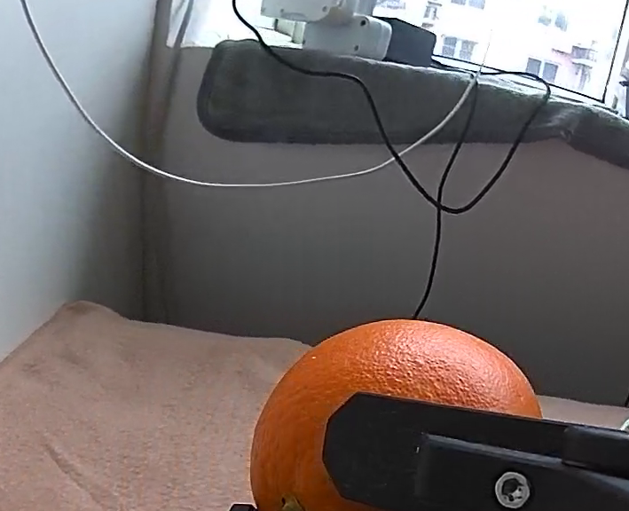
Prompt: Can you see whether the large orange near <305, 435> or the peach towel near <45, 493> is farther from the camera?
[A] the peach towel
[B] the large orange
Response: [A]

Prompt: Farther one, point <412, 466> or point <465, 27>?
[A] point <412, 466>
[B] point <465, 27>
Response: [B]

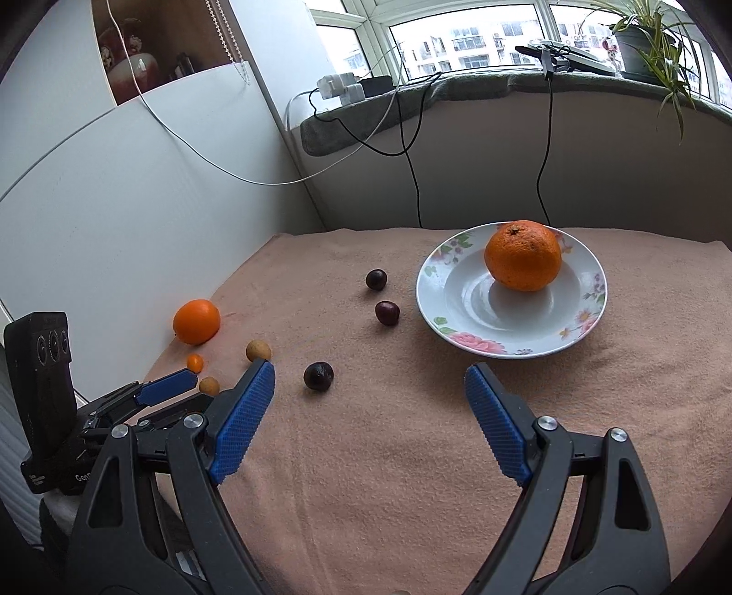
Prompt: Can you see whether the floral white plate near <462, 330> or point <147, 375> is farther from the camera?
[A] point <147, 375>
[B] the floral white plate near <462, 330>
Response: [A]

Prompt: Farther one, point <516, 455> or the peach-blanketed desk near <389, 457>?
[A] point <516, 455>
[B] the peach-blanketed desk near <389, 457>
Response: [B]

